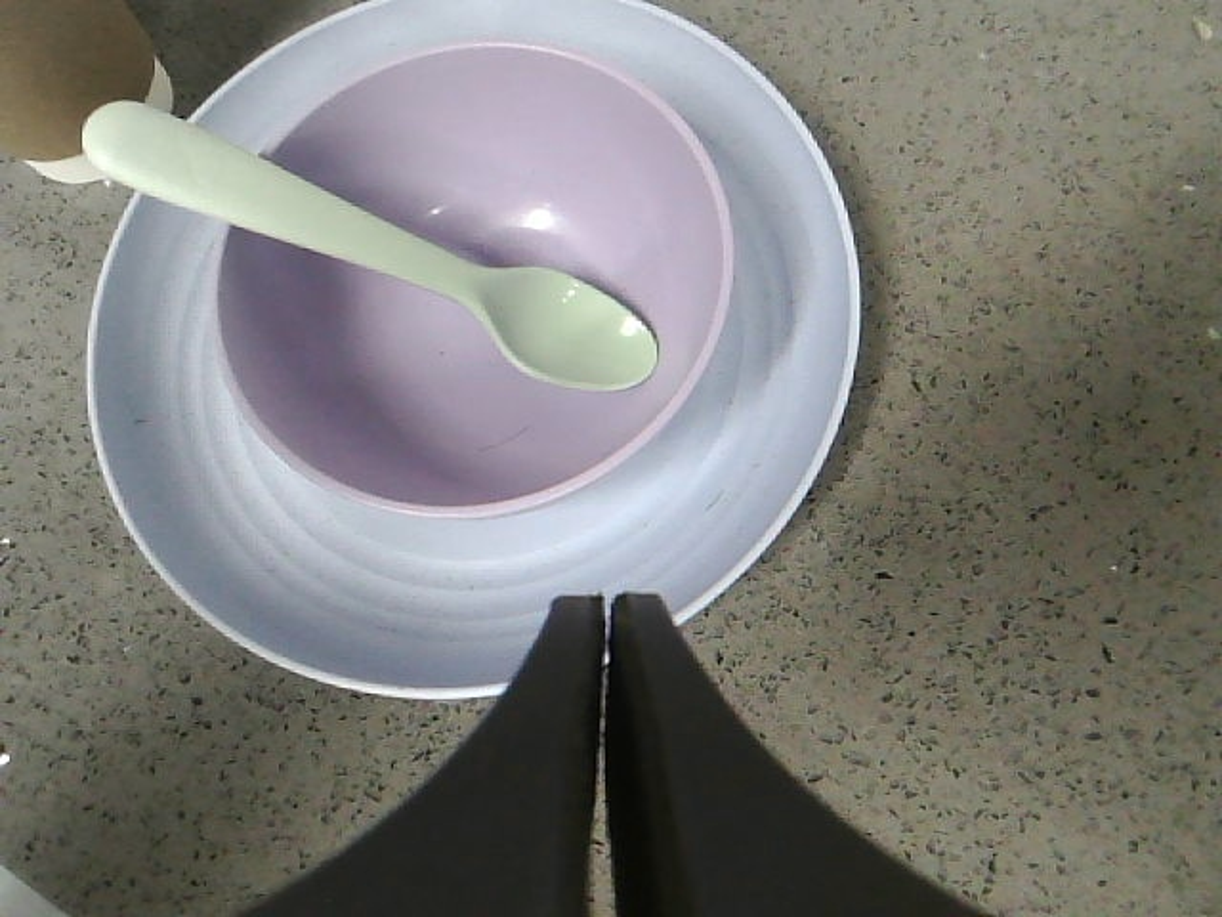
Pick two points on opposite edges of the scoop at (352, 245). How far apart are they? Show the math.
True size ≈ 14.9 cm
Edge pixels: (83, 137), (653, 367)
Size in pixels = √((653 − 83)² + (367 − 137)²) = 615 px
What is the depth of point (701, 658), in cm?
24.8
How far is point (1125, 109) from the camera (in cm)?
29.8
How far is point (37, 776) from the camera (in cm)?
25.4
